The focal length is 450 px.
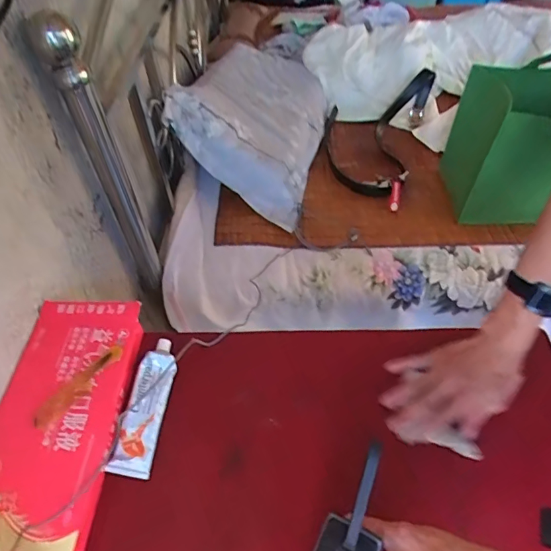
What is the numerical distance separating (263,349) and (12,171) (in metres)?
0.418

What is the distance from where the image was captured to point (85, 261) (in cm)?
80.2

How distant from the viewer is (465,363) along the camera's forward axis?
0.563m

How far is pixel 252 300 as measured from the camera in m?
1.008

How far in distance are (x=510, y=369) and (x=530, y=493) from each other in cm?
15.0

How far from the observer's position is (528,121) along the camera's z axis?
855 mm

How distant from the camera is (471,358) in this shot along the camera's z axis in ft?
1.841

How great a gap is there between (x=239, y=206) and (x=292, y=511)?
0.763m

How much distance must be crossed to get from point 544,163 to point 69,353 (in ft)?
3.098

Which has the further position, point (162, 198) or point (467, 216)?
point (162, 198)

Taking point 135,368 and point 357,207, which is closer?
point 135,368

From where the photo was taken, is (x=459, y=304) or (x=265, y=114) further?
(x=265, y=114)

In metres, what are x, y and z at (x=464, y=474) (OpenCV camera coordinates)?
(0.246, 0.259, 0.581)

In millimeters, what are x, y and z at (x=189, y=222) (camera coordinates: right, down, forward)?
(-210, -128, 1087)

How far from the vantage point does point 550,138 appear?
2.862 ft

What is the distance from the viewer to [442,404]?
1.820ft

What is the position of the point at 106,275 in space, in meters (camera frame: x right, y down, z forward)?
(-0.331, 0.001, 0.879)

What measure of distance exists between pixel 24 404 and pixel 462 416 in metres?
0.558

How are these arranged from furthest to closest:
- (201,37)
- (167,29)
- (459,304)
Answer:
1. (201,37)
2. (167,29)
3. (459,304)

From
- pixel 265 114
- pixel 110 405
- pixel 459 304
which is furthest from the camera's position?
pixel 265 114

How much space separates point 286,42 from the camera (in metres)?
1.567

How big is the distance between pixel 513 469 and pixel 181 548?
41.1 centimetres

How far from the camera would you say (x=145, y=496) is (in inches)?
20.86
